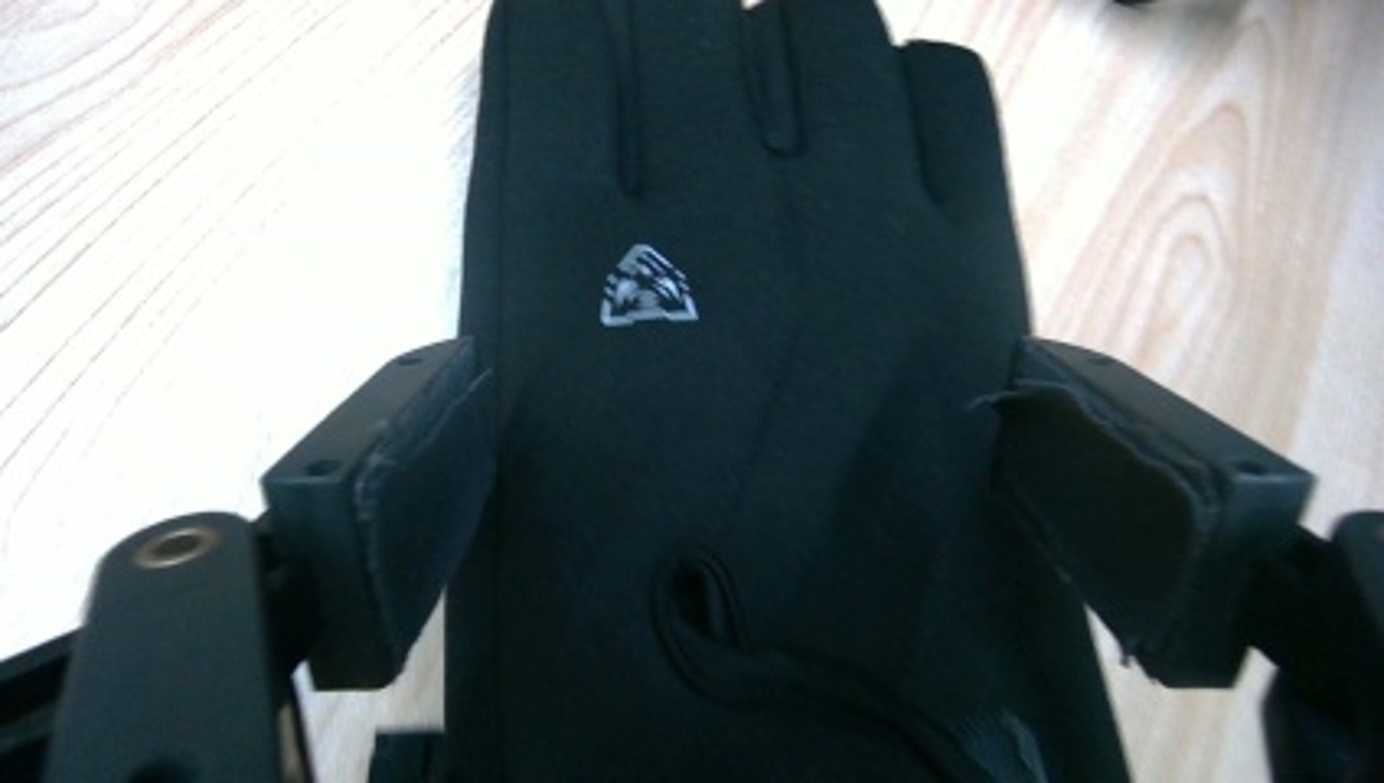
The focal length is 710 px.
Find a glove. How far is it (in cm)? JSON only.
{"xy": [736, 406], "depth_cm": 12.3}
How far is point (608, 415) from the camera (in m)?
0.119
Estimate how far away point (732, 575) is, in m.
0.109
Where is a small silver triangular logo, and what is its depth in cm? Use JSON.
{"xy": [651, 288], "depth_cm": 13.2}
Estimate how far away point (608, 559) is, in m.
0.107
